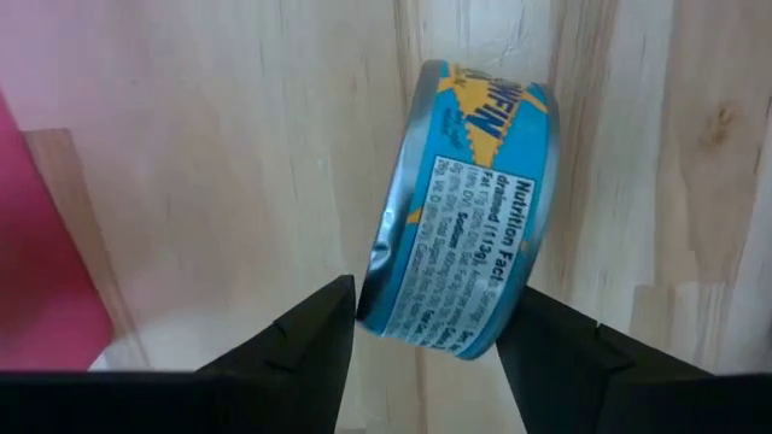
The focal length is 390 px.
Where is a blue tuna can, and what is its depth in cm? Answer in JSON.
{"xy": [465, 211], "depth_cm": 8.0}
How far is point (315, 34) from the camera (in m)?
0.148
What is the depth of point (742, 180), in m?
0.157
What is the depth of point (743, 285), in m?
0.172
